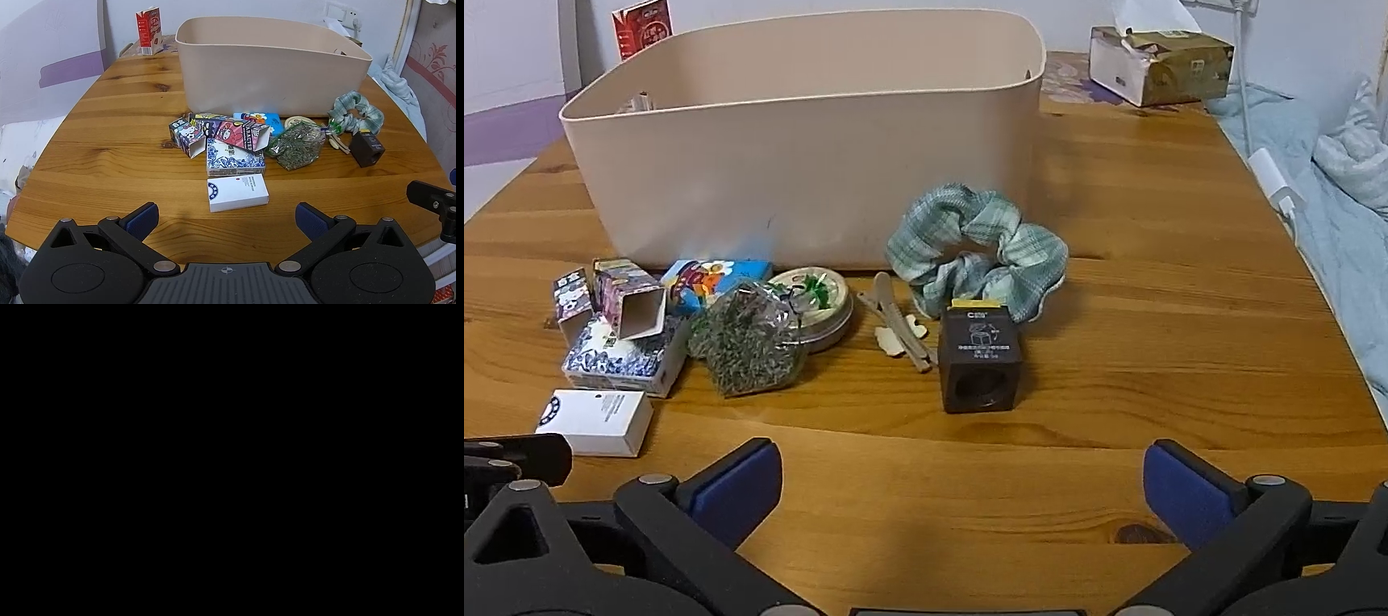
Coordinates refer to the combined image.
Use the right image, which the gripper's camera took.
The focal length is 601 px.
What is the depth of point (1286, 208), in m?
0.515
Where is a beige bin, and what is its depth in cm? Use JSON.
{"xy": [815, 160], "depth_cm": 29.4}
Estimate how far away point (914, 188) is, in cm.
30.7
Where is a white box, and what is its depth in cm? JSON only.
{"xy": [598, 423], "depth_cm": 23.2}
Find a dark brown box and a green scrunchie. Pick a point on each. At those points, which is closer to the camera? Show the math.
Dark brown box: at (980, 358), depth ~ 25.0 cm
Green scrunchie: at (977, 252), depth ~ 30.3 cm
Depths: 25.0 < 30.3
Answer: dark brown box
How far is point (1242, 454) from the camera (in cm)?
24.5
